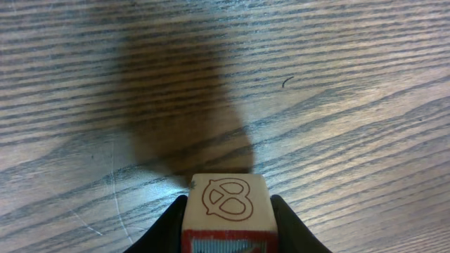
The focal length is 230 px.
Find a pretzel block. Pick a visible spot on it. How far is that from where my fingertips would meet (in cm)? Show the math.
Where the fingertips would meet: at (223, 207), depth ≈ 9.5 cm
Pretzel block: at (228, 220), depth ≈ 7.3 cm
Forward = object depth − fingertip depth = 7.3 − 9.5 = -2.2 cm
Right of the fingertips ≈ 0.2 cm
Down from the fingertips ≈ -0.4 cm
Total distance = √(forward² + right² + down²) = √((-2.2)² + 0.2² + (-0.4)²) = 2.2 cm
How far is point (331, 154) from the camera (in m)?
0.114
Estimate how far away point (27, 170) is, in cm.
8.9
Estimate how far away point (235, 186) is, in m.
0.088
